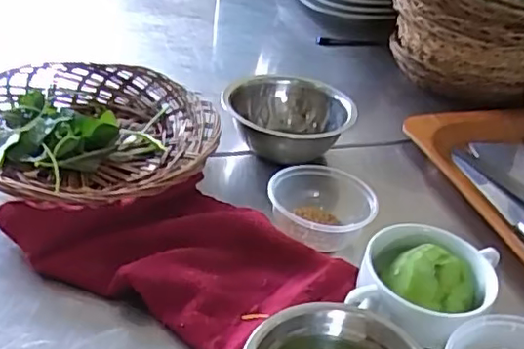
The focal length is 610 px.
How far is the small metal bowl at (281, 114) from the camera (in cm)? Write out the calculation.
Endpoints: (221, 104), (356, 120)
Real size ≈ 14.7 cm
Apparent size = √((356 − 221)² + (120 − 104)²) = 136 px
Distance from the camera = focal length × real size ÷ apparent size = 610 × 14.7 ÷ 136 = 65.9 cm
